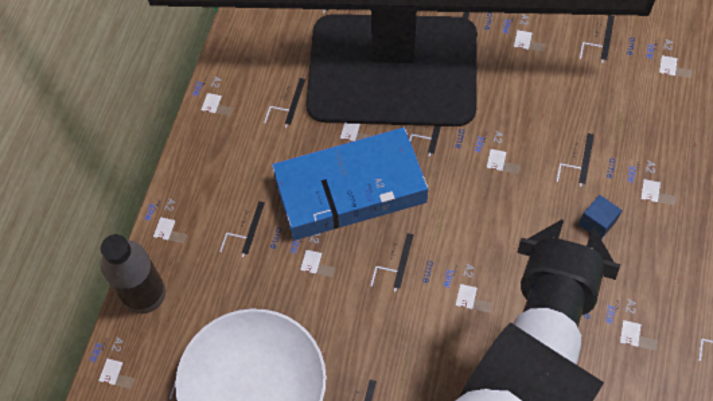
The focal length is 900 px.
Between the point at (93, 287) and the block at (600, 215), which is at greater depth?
The point at (93, 287).
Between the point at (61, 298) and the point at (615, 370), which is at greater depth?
The point at (61, 298).
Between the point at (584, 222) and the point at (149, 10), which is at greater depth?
The point at (149, 10).
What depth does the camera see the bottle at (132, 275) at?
97.6 cm.
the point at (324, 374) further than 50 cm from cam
Yes.
